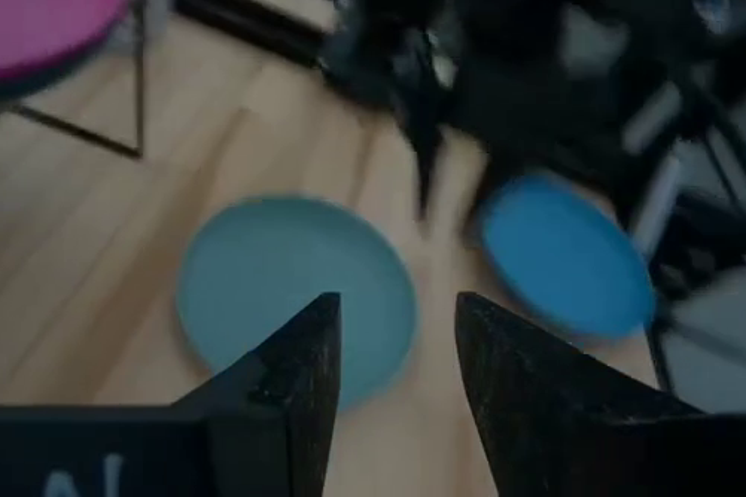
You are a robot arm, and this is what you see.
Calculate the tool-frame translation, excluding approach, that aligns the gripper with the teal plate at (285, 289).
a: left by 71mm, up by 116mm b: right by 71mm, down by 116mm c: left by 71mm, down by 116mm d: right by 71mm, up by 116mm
c
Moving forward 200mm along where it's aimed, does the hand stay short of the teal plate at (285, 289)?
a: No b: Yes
b
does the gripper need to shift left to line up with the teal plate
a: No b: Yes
b
